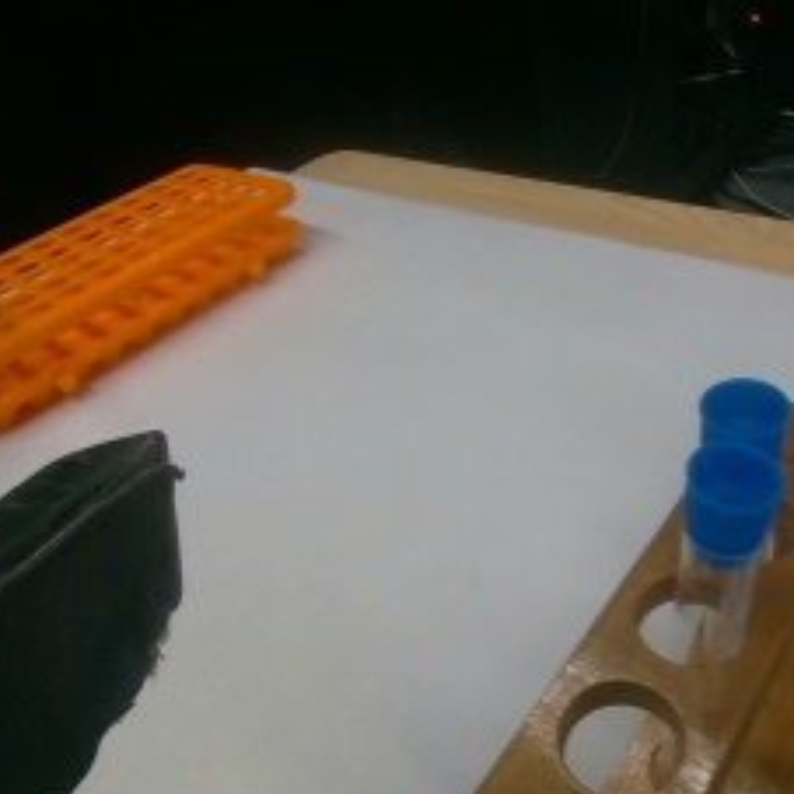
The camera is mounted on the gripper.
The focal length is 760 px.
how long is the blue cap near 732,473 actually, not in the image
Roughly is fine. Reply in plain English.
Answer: 2 cm.
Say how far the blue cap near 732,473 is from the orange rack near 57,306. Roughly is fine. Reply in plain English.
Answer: That's roughly 40 cm.
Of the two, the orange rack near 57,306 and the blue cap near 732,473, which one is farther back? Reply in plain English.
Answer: That's the orange rack.
